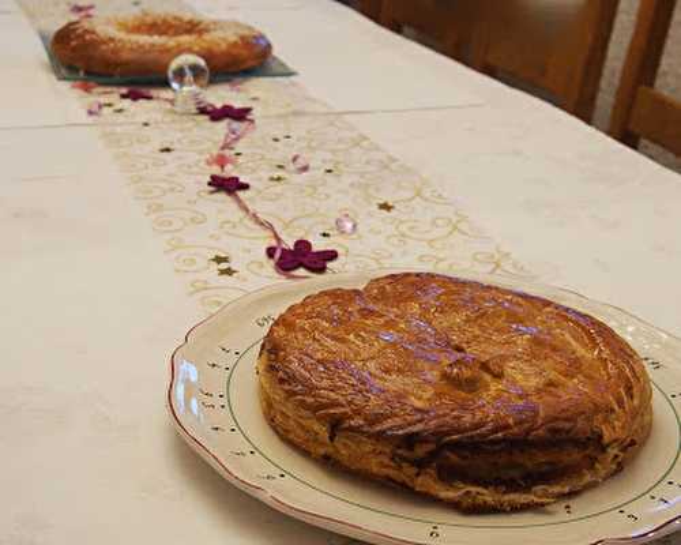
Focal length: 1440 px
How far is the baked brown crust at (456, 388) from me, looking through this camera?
approx. 85.5 centimetres
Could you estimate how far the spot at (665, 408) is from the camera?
approx. 92.5 centimetres
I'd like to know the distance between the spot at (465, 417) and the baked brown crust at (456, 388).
approx. 2.9 centimetres
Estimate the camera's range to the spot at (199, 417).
approx. 88.4 centimetres
